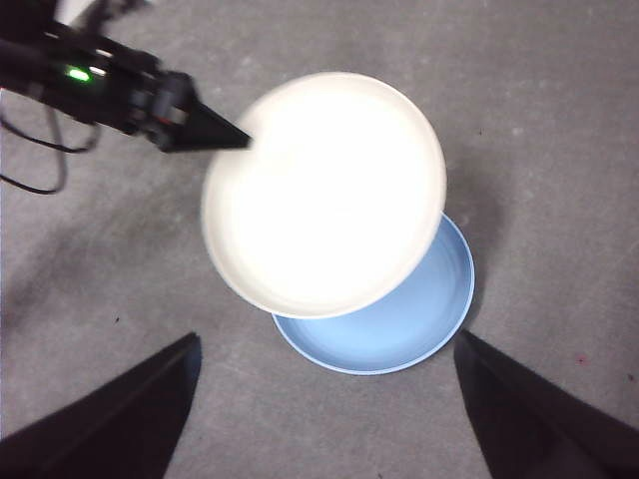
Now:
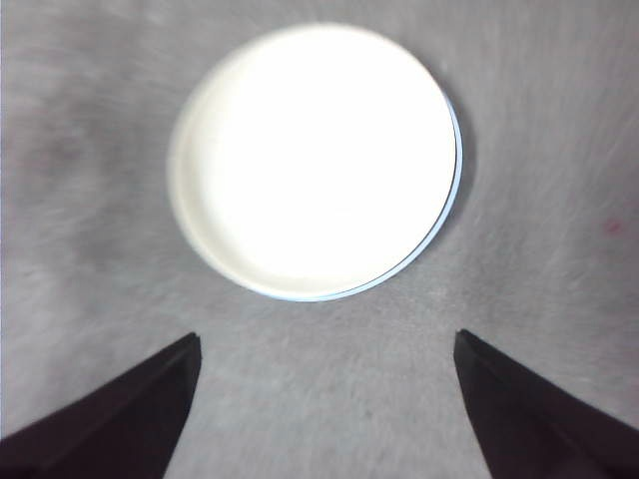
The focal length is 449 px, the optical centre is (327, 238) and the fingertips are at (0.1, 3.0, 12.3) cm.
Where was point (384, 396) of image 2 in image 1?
[394, 463]
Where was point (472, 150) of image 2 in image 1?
[482, 282]
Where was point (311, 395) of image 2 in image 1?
[335, 453]
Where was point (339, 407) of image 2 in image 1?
[358, 467]
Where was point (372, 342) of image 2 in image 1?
[390, 419]
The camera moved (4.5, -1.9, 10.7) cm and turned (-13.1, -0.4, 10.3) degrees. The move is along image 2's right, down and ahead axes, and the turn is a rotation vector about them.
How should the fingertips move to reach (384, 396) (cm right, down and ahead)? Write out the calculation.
Match in image 1: (394, 463)
Lens distortion: small
Corrected for the turn = (394, 463) rotated by (13.1, 0.4, -10.3) degrees = (419, 332)
Shift in y = 332 − 396 = -64 px
Pixels from centre = 332 − 238 = 94 px
Depth = (focal length × move down − pixels from centre × move ahead) / shift = (449 × (-1.9) − 94 × 10.7) / (-64) = (-853.1 − 1005.8) / (-64) = -1858.9 / (-64) = 29.0 cm
Right of the camera = (x − centre x) × depth / focal length = (384 − 327) × 29.0 / 449 = 3.7 cm
Down from the camera = (y − centre y) × depth / focal length = (396 − 238) × 29.0 / 449 = 10.2 cm
Offset = (right, down, depth) − fingertips = (3.7, 10.2, 29.0) − (0.1, 3.0, 12.3) = (3.6, 7.2, 16.7) cm
Between the fingers? no
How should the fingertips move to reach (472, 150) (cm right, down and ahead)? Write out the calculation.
Match in image 1: (482, 282)
Lens distortion: small
Corrected for the turn = (482, 282) rotated by (13.1, 0.4, -10.3) degrees = (483, 150)
Shift in x = 483 − 472 = 11 px
Pixels from centre = 483 − 327 = 156 px
Depth = (focal length × move right − pixels from centre × move ahead) / shift = (449 × 4.5 − 156 × 10.7) / 11 = (2020.5 − 1669.2) / 11 = 351.3 / 11 = 31.9 cm
Right of the camera = (x − centre x) × depth / focal length = (472 − 327) × 31.9 / 449 = 10.3 cm
Down from the camera = (y − centre y) × depth / focal length = (150 − 238) × 31.9 / 449 = -6.3 cm
Offset = (right, down, depth) − fingertips = (10.3, -6.3, 31.9) − (0.1, 3.0, 12.3) = (10.2, -9.3, 19.6) cm
Between the fingers? no
